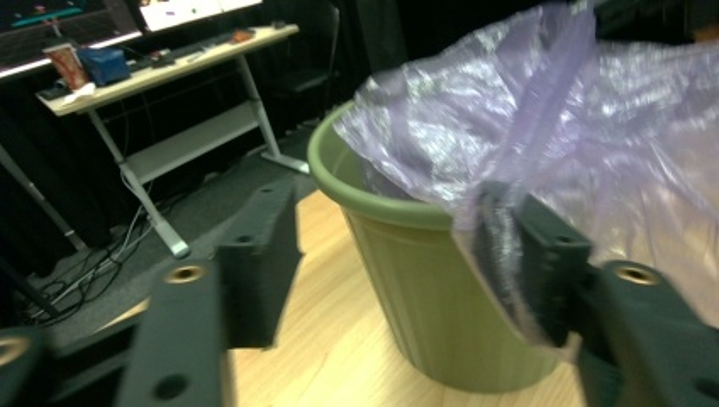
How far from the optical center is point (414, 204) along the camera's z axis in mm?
172

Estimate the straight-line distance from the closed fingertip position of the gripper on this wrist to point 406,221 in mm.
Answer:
63

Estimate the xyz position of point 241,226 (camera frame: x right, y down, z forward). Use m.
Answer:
(-0.027, 0.005, 0.084)

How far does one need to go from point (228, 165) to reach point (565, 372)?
2.24 metres

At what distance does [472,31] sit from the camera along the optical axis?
1.22 m

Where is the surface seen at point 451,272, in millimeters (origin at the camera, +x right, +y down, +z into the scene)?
(50, 37, 200)

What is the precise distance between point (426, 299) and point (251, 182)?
196.3 centimetres

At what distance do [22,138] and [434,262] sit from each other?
6.426 ft

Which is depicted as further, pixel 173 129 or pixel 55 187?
pixel 173 129

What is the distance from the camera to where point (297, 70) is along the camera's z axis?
2298mm

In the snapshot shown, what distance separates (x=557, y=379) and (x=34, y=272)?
2.18m

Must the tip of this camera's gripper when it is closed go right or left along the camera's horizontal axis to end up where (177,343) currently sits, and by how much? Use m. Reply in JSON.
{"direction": "left", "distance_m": 0.038}

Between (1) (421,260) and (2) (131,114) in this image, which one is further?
(2) (131,114)

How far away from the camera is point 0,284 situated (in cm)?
126.4

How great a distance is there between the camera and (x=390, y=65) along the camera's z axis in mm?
1521

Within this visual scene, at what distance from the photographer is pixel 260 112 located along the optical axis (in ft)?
6.78

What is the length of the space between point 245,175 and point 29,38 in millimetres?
1073

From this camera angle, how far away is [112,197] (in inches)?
72.30

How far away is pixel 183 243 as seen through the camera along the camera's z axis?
5.450ft

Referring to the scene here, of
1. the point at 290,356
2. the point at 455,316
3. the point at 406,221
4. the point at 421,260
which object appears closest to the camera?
the point at 406,221

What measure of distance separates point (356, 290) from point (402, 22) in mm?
1327

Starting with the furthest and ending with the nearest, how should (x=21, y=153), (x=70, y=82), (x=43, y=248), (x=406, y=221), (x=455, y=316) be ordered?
(x=43, y=248) > (x=21, y=153) > (x=70, y=82) > (x=455, y=316) > (x=406, y=221)

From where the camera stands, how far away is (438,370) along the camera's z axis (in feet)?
0.94

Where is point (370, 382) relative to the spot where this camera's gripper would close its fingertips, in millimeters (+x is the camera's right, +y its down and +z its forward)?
(0, 151, 202)

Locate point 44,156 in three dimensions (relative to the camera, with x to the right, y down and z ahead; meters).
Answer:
(-1.365, -0.204, 1.583)

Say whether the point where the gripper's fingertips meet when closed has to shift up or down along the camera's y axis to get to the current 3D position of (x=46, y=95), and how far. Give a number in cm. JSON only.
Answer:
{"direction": "up", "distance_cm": 38.8}

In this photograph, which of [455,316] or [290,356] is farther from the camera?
[290,356]
